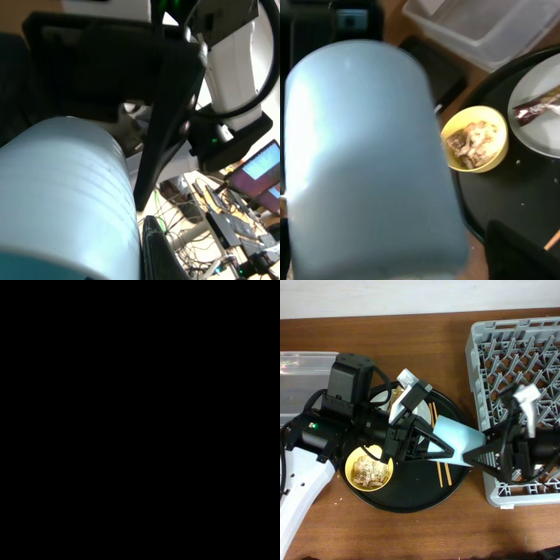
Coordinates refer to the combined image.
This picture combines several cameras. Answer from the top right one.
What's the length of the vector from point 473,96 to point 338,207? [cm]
They're about 47.8 centimetres apart.
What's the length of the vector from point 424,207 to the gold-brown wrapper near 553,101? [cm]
They're about 39.7 centimetres apart.
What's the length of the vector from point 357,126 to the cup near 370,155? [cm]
They're about 1.1 centimetres apart.
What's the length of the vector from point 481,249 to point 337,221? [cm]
They're about 39.3 centimetres apart.
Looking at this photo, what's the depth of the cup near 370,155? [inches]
It's roughly 3.1 inches from the lens.
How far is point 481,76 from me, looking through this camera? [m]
Depth: 0.550 metres.
